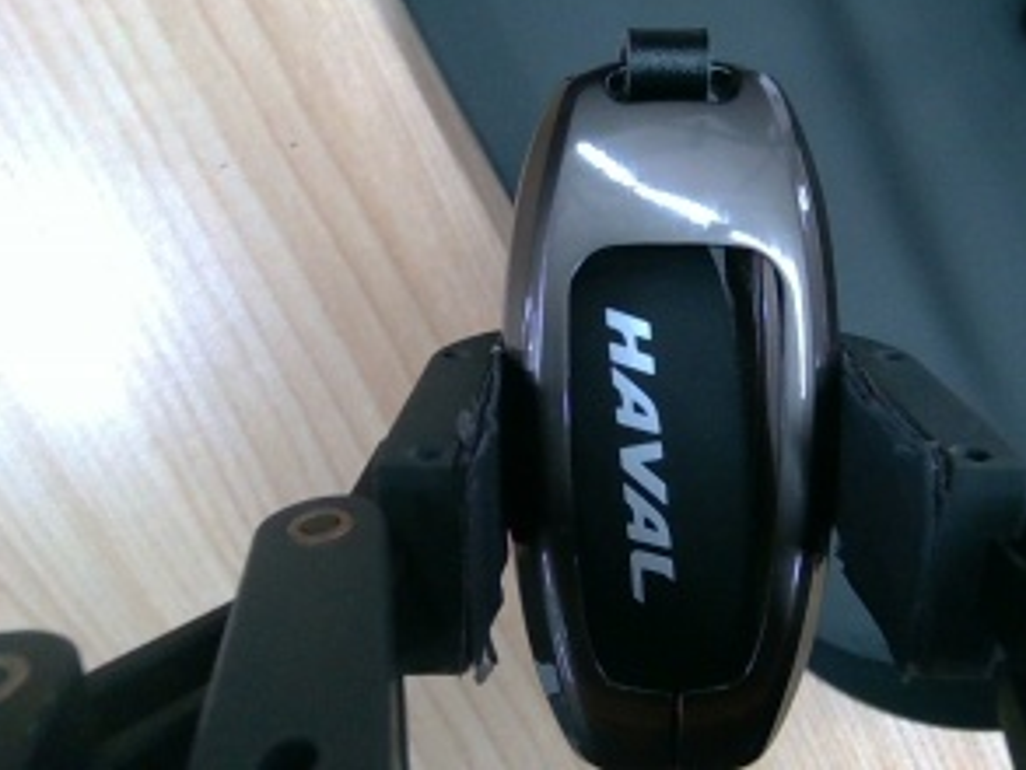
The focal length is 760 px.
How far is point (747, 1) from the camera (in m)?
0.193
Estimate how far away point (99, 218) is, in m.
0.191
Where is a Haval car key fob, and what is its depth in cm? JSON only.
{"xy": [670, 288], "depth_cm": 7.8}
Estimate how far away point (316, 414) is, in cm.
19.5
